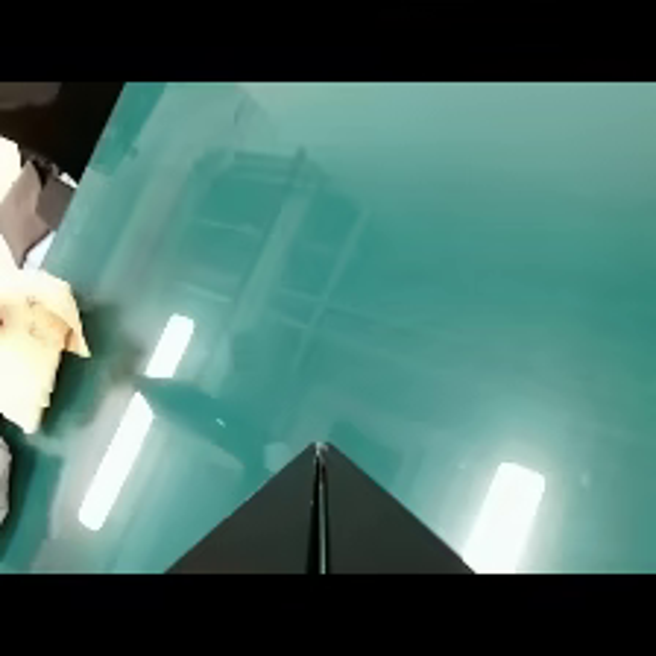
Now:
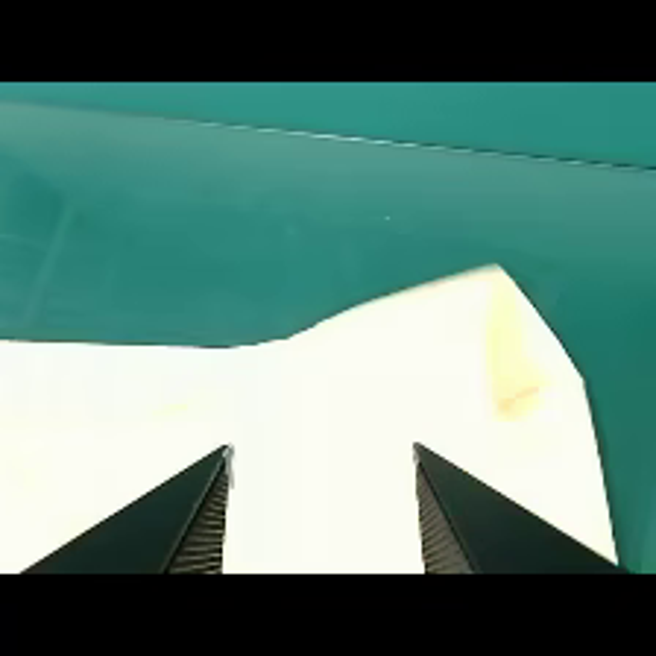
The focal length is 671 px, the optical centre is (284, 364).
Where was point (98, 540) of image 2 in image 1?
on the gripper
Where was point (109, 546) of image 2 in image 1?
on the gripper
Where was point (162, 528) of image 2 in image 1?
on the gripper
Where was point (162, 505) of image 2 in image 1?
on the gripper
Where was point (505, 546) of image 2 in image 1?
on the gripper
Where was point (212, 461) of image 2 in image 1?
on the gripper
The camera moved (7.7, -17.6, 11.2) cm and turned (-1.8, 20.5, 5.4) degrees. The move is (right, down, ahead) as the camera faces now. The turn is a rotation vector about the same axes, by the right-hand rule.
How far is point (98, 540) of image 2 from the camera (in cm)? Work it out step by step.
Same point in image 1: it moves with the camera, so can't triangulate
Depth by eye ~ 11.5 cm
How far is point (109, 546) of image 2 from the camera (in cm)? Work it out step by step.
Same point in image 1: it moves with the camera, so can't triangulate
Depth by eye ~ 11.2 cm
